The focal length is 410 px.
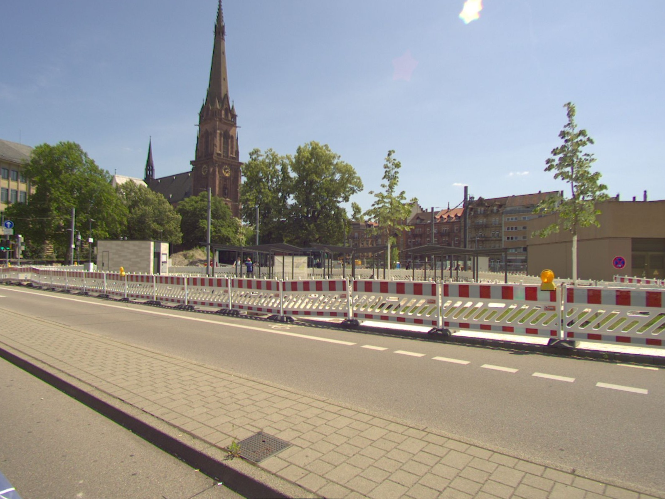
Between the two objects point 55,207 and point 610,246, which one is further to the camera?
point 55,207

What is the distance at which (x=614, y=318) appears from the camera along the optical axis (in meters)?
15.3

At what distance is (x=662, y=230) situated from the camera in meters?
20.7

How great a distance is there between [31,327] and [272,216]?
203ft

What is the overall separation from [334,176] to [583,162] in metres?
58.3

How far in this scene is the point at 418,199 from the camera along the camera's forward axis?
1660 cm

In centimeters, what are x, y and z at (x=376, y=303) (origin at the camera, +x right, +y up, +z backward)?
(187, -224, -1800)

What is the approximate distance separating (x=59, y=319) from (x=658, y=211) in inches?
975

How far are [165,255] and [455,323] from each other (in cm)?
2295

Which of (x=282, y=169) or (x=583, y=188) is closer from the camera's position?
(x=583, y=188)

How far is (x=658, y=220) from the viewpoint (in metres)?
20.7

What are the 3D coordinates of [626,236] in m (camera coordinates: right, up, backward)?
(13.82, 0.60, -20.72)

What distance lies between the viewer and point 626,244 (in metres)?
20.7

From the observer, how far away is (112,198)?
225 feet

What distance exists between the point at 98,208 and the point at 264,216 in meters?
27.2

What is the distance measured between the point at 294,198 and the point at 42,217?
40.9m

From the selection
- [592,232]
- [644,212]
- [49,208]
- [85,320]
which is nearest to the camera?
[85,320]

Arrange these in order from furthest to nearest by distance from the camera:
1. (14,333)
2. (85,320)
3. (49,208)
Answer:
(49,208) > (85,320) > (14,333)

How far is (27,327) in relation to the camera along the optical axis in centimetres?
774

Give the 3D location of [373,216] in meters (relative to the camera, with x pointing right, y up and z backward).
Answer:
(1.66, 1.29, -17.10)

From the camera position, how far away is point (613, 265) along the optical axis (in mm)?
20492

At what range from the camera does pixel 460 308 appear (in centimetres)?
1744

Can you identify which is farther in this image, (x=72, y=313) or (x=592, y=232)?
(x=592, y=232)
